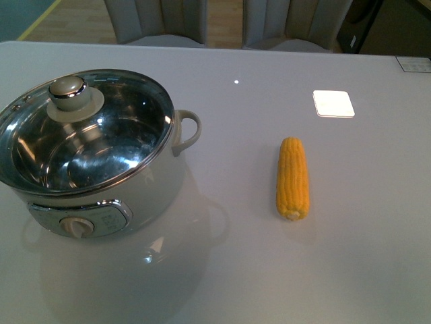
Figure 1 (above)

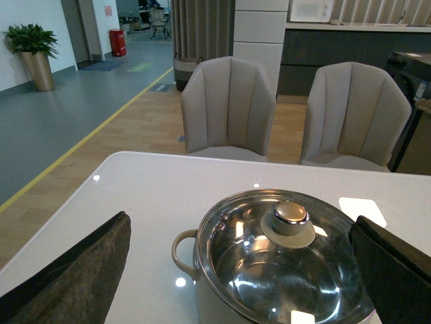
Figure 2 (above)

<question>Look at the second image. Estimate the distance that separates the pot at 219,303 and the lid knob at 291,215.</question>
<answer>Roughly 0.129 meters.</answer>
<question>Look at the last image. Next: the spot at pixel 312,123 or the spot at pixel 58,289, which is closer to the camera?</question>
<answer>The spot at pixel 58,289.</answer>
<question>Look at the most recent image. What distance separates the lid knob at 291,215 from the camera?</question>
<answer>Roughly 0.319 meters.</answer>
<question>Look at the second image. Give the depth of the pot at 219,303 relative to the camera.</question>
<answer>Roughly 0.295 meters.</answer>
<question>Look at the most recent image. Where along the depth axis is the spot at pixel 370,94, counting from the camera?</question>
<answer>Roughly 1.310 meters.</answer>
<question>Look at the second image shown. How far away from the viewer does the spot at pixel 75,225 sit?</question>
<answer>Roughly 0.595 meters.</answer>
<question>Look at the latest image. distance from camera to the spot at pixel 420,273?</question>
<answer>Roughly 0.071 meters.</answer>
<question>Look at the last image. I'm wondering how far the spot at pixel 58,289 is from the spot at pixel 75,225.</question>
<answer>Roughly 0.608 meters.</answer>
